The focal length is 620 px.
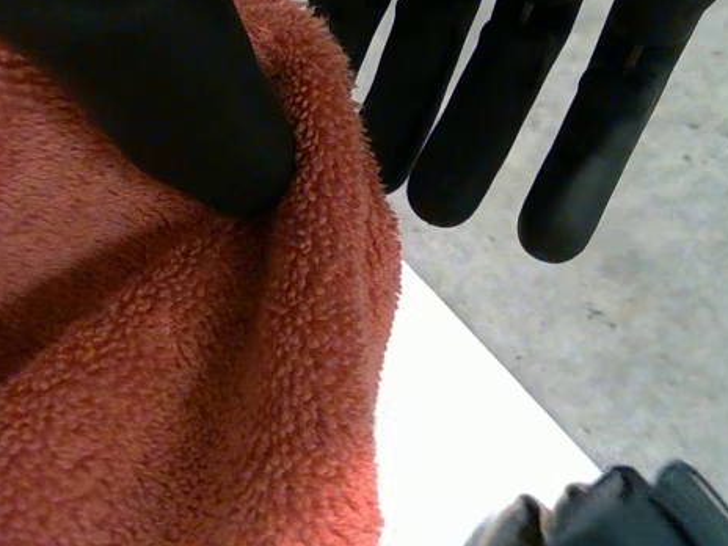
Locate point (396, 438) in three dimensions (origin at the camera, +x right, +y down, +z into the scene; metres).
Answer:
(0.022, 0.113, 0.430)

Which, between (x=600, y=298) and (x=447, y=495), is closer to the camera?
(x=447, y=495)

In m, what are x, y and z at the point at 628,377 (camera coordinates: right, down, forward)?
(0.254, 0.100, 0.596)

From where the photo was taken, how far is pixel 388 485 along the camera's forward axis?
390 millimetres

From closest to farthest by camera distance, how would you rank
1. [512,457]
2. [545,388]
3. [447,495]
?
[447,495] → [512,457] → [545,388]

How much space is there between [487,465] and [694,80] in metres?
0.367

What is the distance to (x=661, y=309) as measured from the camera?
570 millimetres

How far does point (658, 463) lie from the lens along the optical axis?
1.973ft

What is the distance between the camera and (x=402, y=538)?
36.6 centimetres

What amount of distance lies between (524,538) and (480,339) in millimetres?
306

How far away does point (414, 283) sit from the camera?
637mm

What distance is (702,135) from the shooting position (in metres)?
0.525

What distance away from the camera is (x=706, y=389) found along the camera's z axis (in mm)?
569

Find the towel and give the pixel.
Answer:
(107,419)

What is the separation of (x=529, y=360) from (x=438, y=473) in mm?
234

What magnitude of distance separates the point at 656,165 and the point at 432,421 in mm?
303

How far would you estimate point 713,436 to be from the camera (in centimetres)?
57.6
